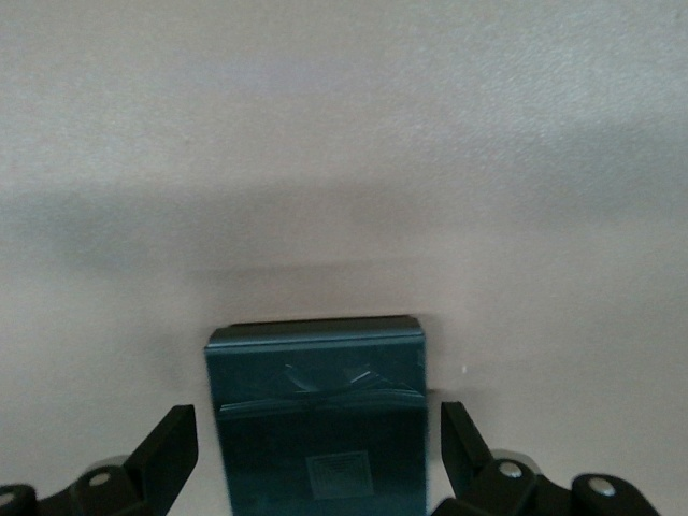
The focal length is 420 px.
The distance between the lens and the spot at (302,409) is 5.1in.
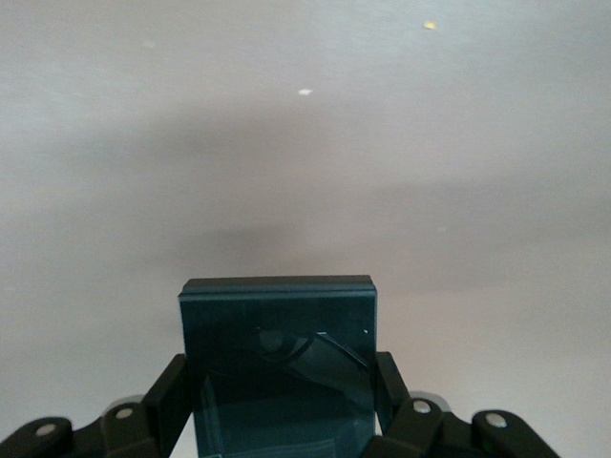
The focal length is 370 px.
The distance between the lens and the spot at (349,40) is 8.4in.
